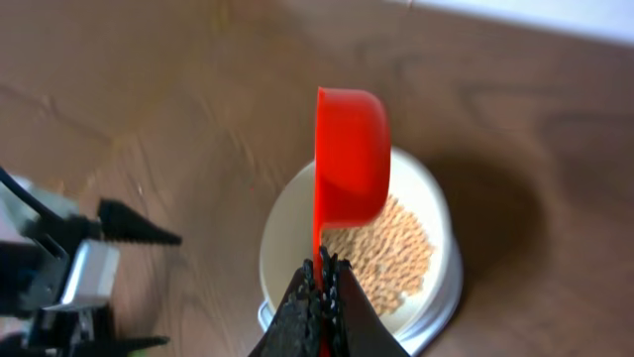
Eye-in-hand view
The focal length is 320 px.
Prompt: Distance of pixel column 422, row 156 from the lens (metres)? Just the number.
Response: 0.364

Prompt: How far off is pixel column 97, row 180 from whoever took this picture (metres)? Just the number.
Response: 0.847

Prompt: What's the camera's distance to pixel column 79, row 307 (metres)? Just the number.
Response: 0.211

Prompt: Given pixel column 570, row 337 and pixel column 309, row 138, return the one farther from the camera.
Response: pixel column 309, row 138

Prompt: Pixel column 102, row 60 is how far from the camera (metres)? Just the number.
Response: 0.759

Prompt: From the camera's point of view, is pixel column 455, row 143 more than 0.1 metres away?
Response: yes

Prompt: need distance pixel column 102, row 60 to pixel column 570, row 337
Use metres. Just the number.
Response: 0.955

